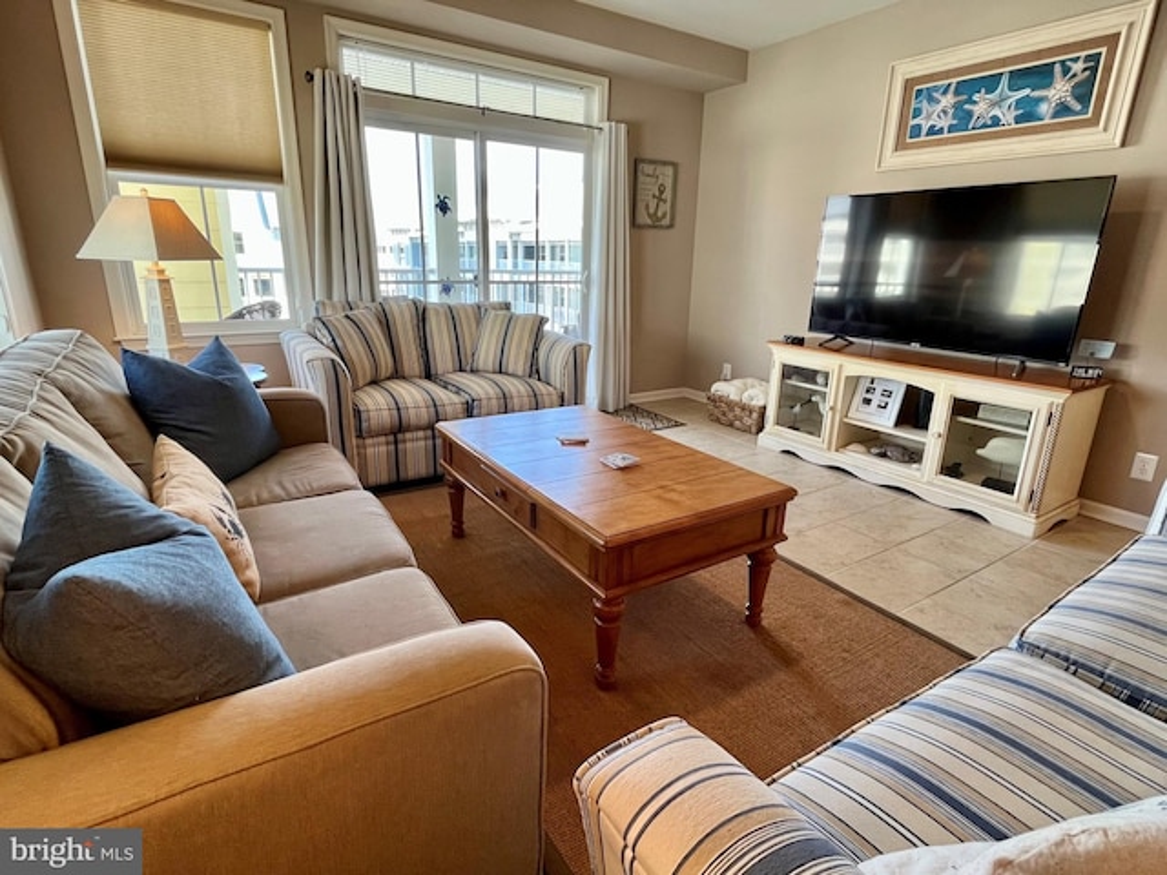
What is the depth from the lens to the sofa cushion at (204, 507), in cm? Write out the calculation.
Edges: (161, 435), (257, 601)
Real span parallel to the image plane ~ 41.0 cm
Apparent span = sqrt((257 - 161)**2 + (601 - 435)**2) = 192 px
Focal length ~ 590 px
Depth = focal length * real span / apparent span = 590 * 41.0 / 192 = 126.0 cm
